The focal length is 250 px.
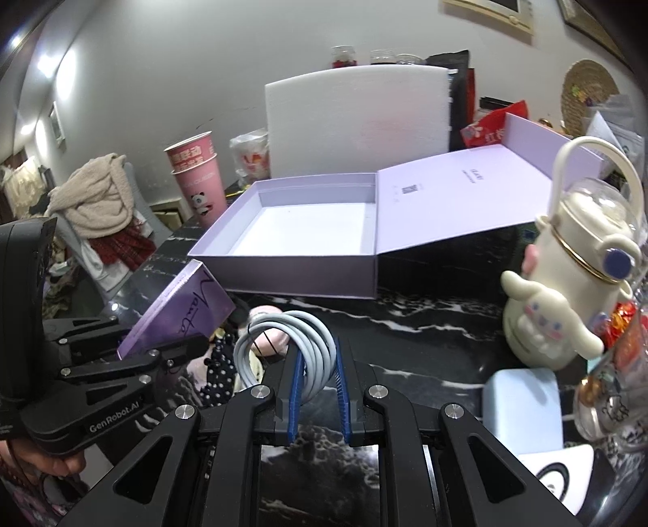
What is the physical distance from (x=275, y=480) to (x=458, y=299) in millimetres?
240

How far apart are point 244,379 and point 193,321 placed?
0.054 m

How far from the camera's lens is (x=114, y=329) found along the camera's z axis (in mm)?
132

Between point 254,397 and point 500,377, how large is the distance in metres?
0.174

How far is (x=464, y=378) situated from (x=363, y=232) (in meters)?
0.233

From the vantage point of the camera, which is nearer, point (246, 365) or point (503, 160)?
point (246, 365)

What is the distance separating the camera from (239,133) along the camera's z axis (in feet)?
2.142

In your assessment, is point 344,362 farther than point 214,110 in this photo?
No

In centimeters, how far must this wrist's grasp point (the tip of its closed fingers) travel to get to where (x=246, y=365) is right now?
4.9

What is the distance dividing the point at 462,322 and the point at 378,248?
0.113 m

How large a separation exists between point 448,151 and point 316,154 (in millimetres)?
229

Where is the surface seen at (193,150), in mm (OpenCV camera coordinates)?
(-195, -195, 315)

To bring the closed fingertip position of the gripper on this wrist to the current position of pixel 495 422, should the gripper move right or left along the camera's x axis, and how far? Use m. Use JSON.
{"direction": "right", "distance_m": 0.120}

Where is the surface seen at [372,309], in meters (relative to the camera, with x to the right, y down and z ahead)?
(0.053, 0.033, 0.246)

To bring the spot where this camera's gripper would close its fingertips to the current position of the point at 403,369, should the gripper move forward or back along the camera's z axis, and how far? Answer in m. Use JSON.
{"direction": "forward", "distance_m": 0.063}

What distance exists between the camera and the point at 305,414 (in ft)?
0.580

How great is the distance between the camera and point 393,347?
210 mm

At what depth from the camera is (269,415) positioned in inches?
2.72

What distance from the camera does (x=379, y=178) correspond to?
1.123 ft

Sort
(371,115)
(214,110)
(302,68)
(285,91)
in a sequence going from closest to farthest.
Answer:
(371,115) → (285,91) → (302,68) → (214,110)

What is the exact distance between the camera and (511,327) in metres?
0.165

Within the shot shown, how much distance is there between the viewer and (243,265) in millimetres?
261

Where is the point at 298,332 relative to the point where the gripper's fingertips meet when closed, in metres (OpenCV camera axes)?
(-0.011, -0.011, -0.018)

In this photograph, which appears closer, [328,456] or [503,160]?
[328,456]

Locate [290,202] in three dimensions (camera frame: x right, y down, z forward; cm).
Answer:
(-5.3, -13.4, 43.6)

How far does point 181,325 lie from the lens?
0.484 ft

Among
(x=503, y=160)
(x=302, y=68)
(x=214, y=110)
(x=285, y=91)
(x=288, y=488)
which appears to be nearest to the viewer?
(x=288, y=488)
